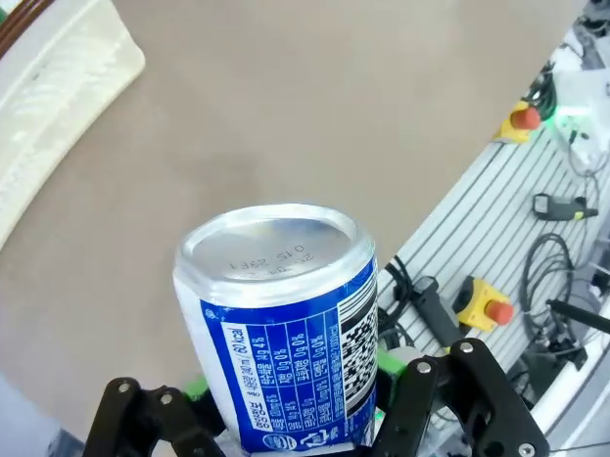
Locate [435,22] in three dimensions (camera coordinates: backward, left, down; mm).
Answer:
(-372, -163, -260)

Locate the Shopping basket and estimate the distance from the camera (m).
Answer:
[50,112], 0.207 m

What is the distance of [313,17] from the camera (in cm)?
33.8

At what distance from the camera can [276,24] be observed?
0.331 metres

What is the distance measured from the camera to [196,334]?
8.8cm

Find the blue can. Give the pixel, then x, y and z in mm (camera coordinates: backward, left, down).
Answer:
(286, 328), at (-80, 4, 23)

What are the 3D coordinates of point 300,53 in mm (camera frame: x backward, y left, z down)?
(-341, 5, -184)

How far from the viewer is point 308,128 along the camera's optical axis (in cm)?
35.6

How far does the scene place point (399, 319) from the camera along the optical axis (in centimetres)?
56.2

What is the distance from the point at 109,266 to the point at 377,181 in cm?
30.0

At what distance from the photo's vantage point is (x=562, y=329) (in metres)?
0.631

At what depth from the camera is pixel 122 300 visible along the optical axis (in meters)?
0.333

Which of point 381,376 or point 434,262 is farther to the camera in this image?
point 434,262

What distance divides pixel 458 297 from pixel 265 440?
57.9 cm

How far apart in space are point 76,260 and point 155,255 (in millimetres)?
89

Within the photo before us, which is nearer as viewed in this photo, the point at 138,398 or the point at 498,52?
the point at 138,398

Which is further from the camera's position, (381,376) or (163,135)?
(163,135)

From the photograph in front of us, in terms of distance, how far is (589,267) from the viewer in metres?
0.685

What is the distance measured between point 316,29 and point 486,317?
1.702 feet
